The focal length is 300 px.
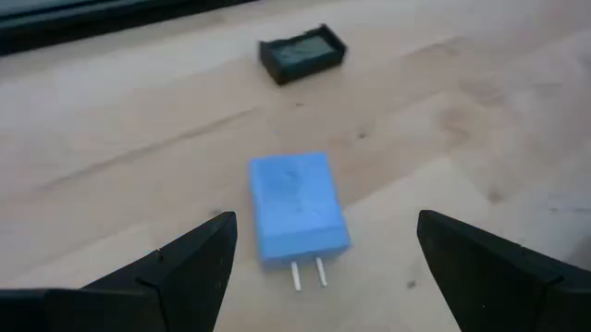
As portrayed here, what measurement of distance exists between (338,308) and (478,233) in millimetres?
100

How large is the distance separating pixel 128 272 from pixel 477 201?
20.9 centimetres

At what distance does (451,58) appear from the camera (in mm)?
269

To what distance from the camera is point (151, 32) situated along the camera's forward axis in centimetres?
24.3

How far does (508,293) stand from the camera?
6.5 cm

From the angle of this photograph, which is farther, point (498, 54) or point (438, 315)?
point (498, 54)

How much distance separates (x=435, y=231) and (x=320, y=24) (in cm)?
23.2

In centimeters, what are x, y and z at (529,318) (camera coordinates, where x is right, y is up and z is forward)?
(4.8, -3.1, 6.0)

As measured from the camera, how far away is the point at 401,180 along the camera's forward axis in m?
0.201

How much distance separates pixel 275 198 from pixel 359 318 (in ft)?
0.256

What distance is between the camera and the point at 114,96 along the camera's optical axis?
20.9 cm

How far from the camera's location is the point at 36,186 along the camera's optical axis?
0.173 m

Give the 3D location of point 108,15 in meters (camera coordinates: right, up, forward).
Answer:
(-0.144, 0.116, 0.232)

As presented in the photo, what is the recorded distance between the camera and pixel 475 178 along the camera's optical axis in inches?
8.21

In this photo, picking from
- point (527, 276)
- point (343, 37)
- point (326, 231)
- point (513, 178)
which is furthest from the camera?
point (343, 37)

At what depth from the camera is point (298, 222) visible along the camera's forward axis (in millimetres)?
156

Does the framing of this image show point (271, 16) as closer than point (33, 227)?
No

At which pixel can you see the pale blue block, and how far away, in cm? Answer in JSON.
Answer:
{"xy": [298, 207], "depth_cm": 16.0}
